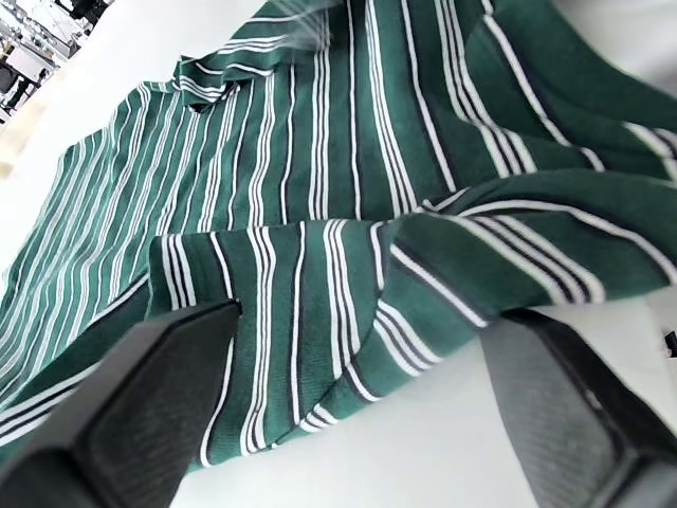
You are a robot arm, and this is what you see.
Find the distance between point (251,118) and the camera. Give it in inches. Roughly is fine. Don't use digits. Eight inches.
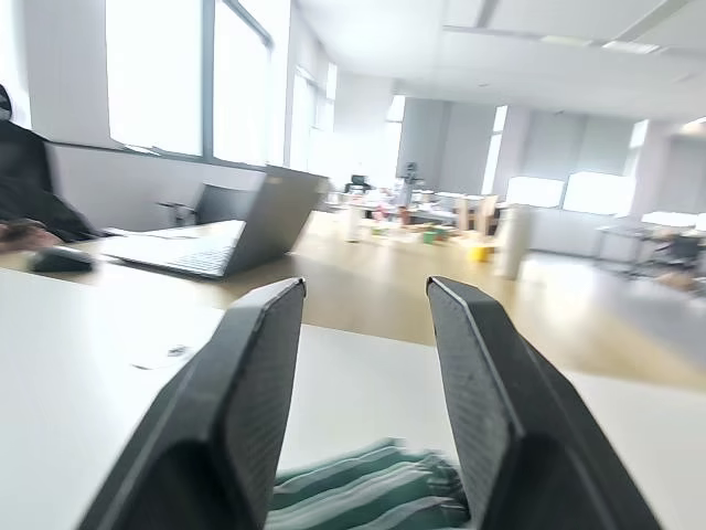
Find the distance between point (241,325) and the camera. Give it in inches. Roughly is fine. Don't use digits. Three inches.
